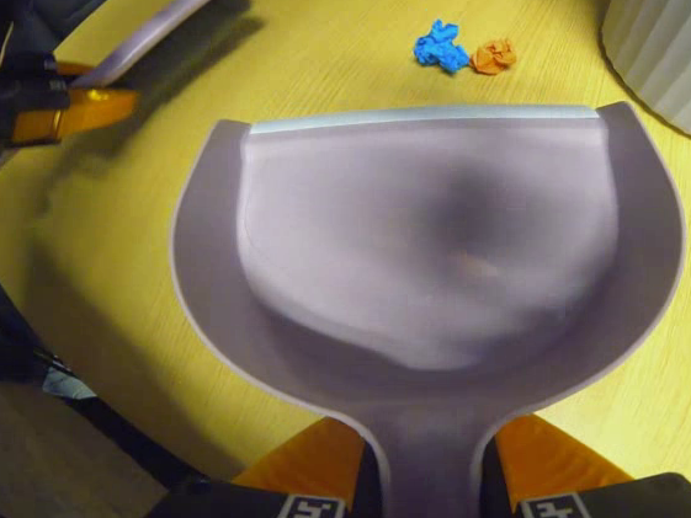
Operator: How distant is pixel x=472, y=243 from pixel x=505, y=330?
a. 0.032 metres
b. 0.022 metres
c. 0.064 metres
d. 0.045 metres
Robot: d
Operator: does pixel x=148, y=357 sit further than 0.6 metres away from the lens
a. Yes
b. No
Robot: b
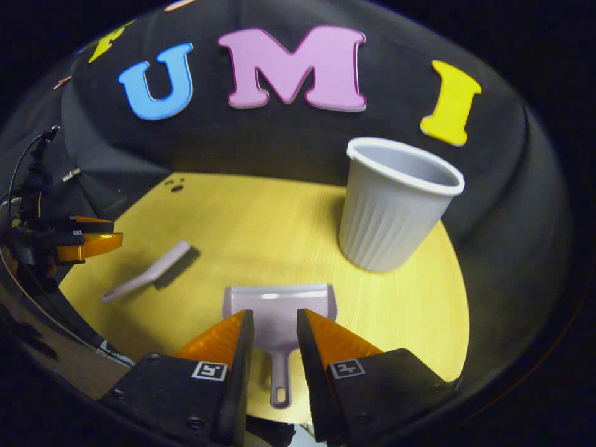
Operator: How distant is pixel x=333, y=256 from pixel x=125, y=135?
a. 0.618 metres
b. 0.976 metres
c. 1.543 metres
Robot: b
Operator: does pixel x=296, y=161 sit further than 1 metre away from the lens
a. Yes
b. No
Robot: b
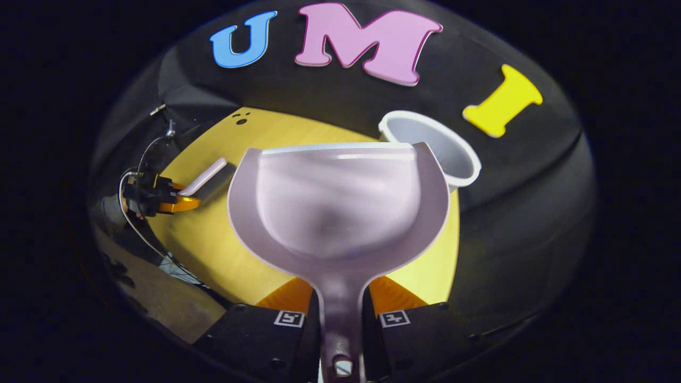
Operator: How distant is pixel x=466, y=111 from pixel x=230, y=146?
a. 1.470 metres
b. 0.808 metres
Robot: b
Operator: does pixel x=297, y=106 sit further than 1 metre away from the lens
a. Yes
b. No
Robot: b
